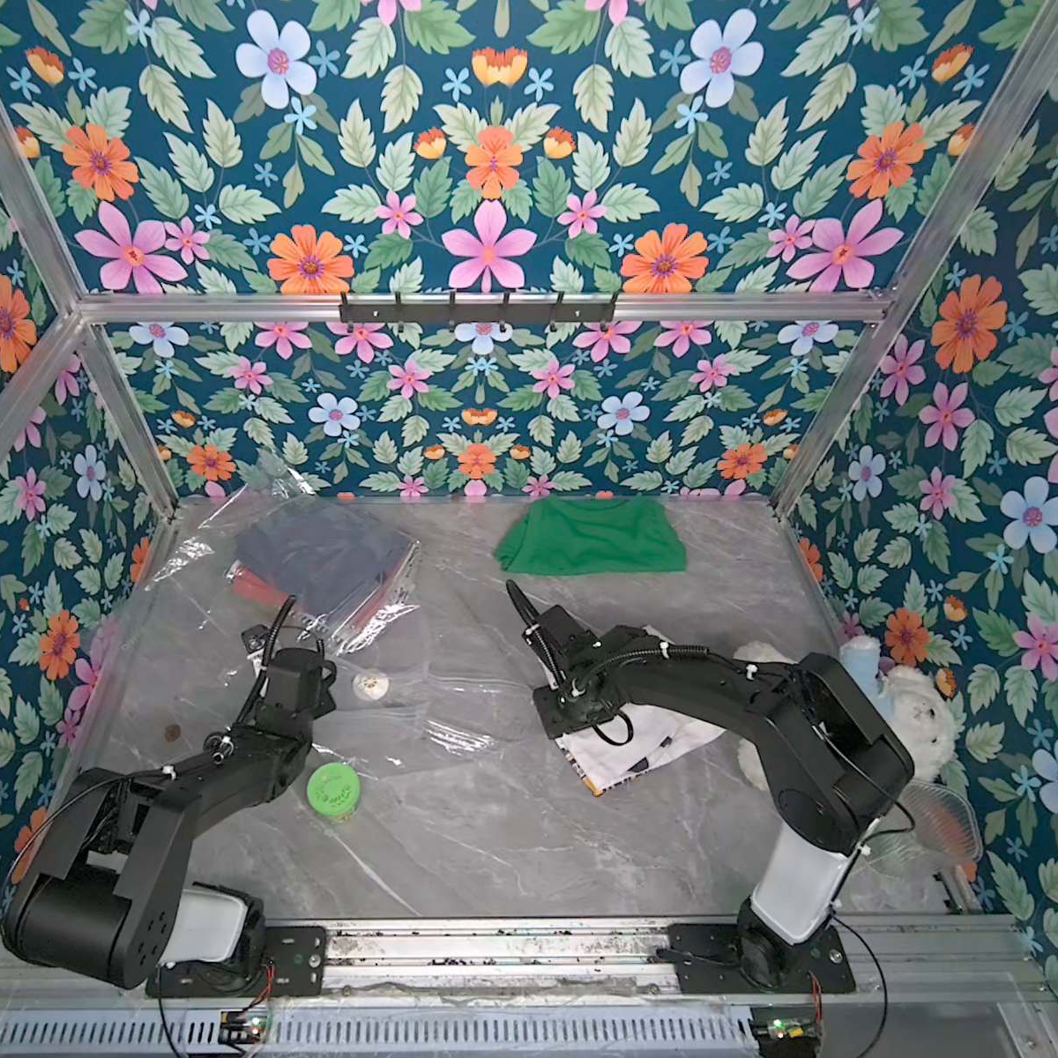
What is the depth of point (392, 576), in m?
1.039
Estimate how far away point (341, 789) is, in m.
0.834
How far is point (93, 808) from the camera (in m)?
0.462
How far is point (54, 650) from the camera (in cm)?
94.1
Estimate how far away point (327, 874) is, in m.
0.821
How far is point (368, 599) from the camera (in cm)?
96.2
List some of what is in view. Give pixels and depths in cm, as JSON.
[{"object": "green tank top", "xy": [555, 541], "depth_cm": 113.1}, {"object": "bag of folded clothes", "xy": [346, 568], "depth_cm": 102.4}, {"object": "clear vacuum bag", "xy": [449, 689], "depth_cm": 90.3}, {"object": "white round bag valve", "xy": [369, 686], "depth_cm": 96.4}, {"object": "green round lid container", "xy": [333, 786], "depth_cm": 83.6}]
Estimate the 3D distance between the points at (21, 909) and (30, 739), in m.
0.534
